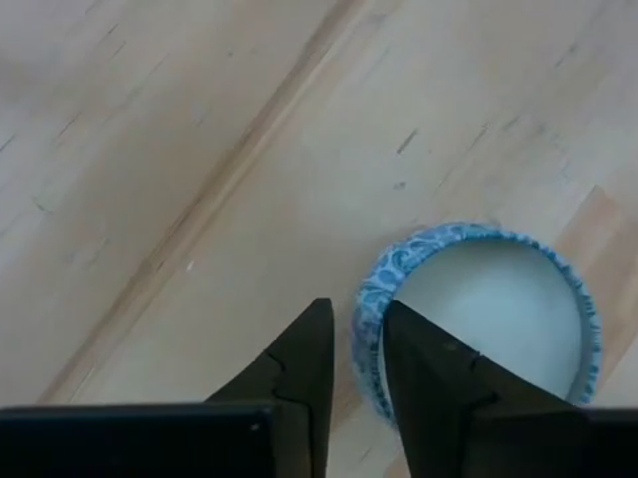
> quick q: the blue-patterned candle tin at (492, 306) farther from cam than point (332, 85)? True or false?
False.
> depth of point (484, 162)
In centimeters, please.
14.5 cm.
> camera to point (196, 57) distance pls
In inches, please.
5.4 in.
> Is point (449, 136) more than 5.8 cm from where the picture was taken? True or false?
True.
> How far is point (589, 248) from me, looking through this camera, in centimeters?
14.8 cm.
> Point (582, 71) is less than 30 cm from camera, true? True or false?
True.
